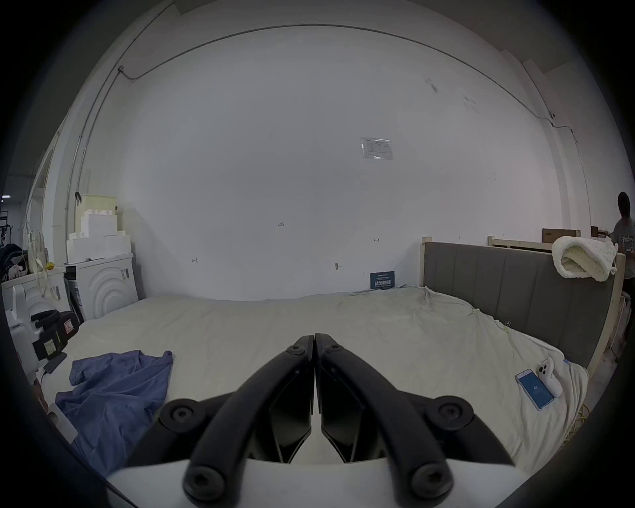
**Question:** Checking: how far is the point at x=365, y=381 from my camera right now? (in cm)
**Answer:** Roughly 6.0 cm.

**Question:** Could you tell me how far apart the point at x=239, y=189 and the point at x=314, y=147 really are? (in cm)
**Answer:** It comes to 56.3 cm.

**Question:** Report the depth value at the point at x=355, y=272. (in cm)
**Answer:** The depth is 120.6 cm.

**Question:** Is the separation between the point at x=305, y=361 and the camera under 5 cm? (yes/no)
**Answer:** No

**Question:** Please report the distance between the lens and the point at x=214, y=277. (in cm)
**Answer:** That's 116.1 cm.

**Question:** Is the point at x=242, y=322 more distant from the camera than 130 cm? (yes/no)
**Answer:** No

